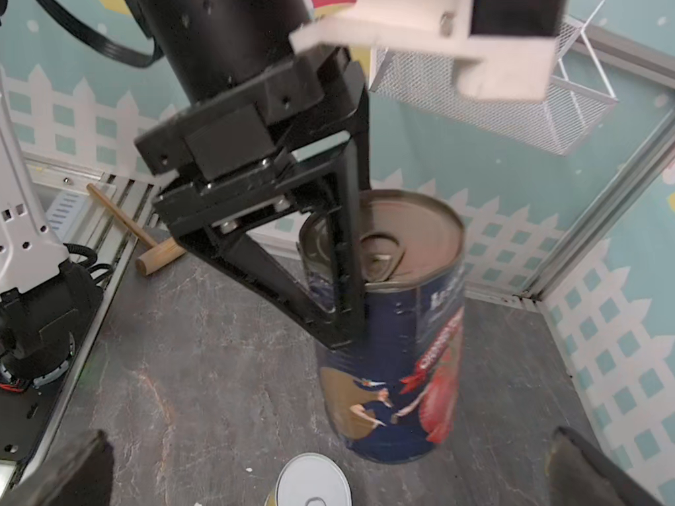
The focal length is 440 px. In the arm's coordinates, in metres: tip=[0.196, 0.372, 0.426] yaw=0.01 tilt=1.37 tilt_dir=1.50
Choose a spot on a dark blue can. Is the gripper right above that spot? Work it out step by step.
Dark blue can: at (388, 380)
Where the gripper would land: below the image
Offset right in the image ~ 0.053 m
Offset up in the image ~ 0.062 m
Image right, in the arm's axes = (cos(yaw), sin(yaw)) = (cos(0.01), sin(0.01)) = (1.000, 0.010)
Image up, in the arm's axes = (-sin(yaw), cos(yaw)) = (-0.010, 1.000)
Move = offset right * image right + offset up * image up = 0.053 * (1.000, 0.010) + 0.062 * (-0.010, 1.000) = (0.052, 0.063) m
New position = tip + move = (0.196, 0.372) + (0.052, 0.063) = (0.248, 0.435) m
Distance to move = sqrt(0.052**2 + 0.063**2) = 0.082 m
Lined up (within 0.02 m)? 0.082 >= 0.02, so no
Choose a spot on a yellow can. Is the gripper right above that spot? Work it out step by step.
Yellow can: at (309, 501)
Where the gripper would land: below the image
Offset right in the image ~ 0.110 m
Offset up in the image ~ 0.120 m
Image right, in the arm's axes = (cos(yaw), sin(yaw)) = (cos(0.01), sin(0.01)) = (1.000, 0.010)
Image up, in the arm's axes = (-sin(yaw), cos(yaw)) = (-0.010, 1.000)
Move = offset right * image right + offset up * image up = 0.110 * (1.000, 0.010) + 0.120 * (-0.010, 1.000) = (0.109, 0.121) m
New position = tip + move = (0.196, 0.372) + (0.109, 0.121) = (0.305, 0.493) m
Distance to move = sqrt(0.109**2 + 0.121**2) = 0.163 m
Lined up (within 0.02 m)? 0.163 >= 0.02, so no
